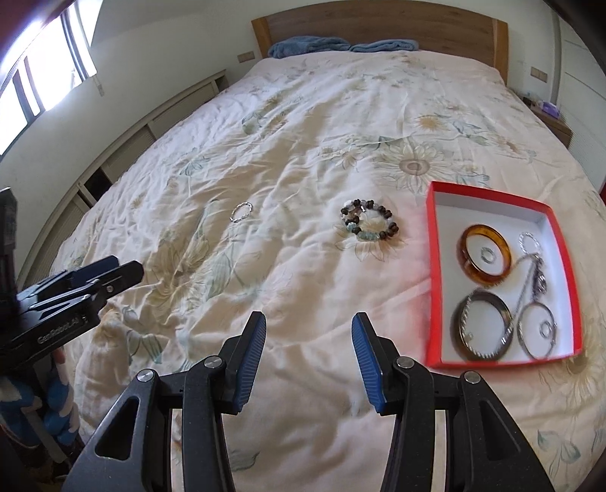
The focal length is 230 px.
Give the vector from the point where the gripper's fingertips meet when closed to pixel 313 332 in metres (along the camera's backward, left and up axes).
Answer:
(-0.096, -0.003, -0.038)

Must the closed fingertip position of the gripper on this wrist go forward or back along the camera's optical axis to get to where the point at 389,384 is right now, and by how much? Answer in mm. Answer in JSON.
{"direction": "back", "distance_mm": 62}

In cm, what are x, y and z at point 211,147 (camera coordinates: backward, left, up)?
(-47.9, 23.2, 26.3)

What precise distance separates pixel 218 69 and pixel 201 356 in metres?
2.317

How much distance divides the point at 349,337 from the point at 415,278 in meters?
0.093

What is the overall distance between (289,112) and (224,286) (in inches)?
20.28

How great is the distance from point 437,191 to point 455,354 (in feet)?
0.618

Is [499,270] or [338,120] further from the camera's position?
[338,120]

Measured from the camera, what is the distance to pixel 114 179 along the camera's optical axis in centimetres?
104.3

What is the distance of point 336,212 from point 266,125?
1.192 feet

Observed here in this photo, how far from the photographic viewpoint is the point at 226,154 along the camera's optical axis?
45.6cm

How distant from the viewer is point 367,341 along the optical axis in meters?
0.093

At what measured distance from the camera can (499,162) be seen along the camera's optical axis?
0.289 metres

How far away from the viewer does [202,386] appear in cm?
6.0

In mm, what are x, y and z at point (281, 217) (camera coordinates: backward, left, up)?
(-318, 37, 57)

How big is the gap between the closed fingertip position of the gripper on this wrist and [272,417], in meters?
0.115

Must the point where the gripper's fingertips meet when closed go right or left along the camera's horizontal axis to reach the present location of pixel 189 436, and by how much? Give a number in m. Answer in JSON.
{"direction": "left", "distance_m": 0.032}

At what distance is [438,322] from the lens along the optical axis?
0.166 m

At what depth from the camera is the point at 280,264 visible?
0.920ft

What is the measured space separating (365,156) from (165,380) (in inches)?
14.89

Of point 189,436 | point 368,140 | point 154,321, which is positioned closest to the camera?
point 189,436

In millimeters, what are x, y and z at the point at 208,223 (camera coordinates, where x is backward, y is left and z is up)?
(-337, 155, 54)

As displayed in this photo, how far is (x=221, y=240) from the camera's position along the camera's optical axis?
324 mm

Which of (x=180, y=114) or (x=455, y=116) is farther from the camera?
(x=180, y=114)

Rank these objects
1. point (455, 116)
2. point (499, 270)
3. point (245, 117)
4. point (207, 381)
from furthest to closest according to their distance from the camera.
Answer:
point (245, 117) > point (455, 116) > point (499, 270) > point (207, 381)

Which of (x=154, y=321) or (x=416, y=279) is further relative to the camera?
(x=154, y=321)

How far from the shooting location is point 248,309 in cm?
25.0
